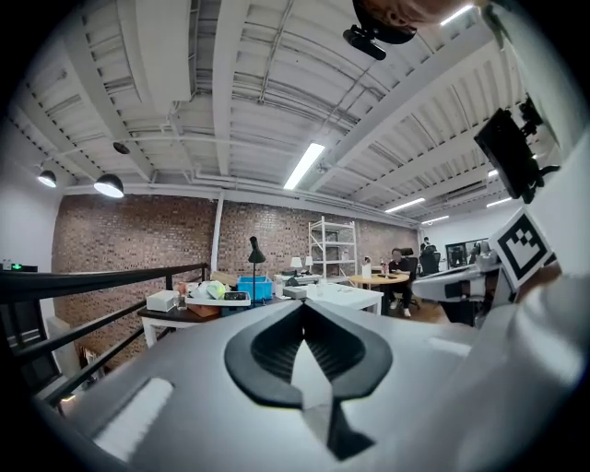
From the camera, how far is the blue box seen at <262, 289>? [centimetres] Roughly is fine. 110
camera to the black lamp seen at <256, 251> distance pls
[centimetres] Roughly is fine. 97
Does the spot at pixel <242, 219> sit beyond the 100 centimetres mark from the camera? yes
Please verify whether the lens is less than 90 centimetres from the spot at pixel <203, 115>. no
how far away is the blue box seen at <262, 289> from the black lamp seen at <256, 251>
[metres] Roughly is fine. 0.37
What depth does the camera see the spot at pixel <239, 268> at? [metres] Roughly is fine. 2.72
